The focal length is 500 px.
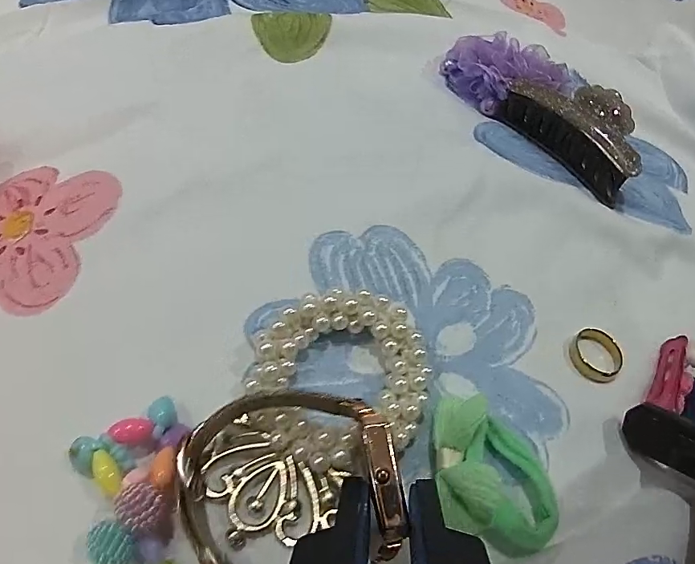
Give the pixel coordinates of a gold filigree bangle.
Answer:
[257, 489]

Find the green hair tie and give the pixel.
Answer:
(489, 481)

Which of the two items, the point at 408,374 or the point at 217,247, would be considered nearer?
the point at 408,374

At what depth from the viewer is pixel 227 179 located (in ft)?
0.652

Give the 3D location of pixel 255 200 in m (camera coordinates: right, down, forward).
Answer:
(-0.037, -0.033, 0.194)

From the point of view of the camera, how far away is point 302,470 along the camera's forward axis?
0.428 feet

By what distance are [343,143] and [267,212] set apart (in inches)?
2.27

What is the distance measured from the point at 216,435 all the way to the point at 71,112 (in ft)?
0.604

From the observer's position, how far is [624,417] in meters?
0.153

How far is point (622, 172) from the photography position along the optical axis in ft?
0.740

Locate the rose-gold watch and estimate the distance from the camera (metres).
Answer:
(380,481), 0.118 metres

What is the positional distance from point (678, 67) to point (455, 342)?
0.497m

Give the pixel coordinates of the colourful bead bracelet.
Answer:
[136, 481]

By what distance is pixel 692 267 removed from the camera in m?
0.230

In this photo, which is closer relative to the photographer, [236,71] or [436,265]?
[436,265]

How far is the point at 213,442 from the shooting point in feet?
0.438

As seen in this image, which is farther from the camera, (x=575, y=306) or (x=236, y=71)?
(x=236, y=71)

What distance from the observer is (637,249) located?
0.225 meters

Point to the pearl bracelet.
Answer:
[344,355]

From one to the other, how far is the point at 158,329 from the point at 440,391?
9.5 cm

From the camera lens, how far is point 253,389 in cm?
14.3

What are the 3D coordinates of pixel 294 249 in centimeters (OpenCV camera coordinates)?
(-1.9, -1.2, 18.2)
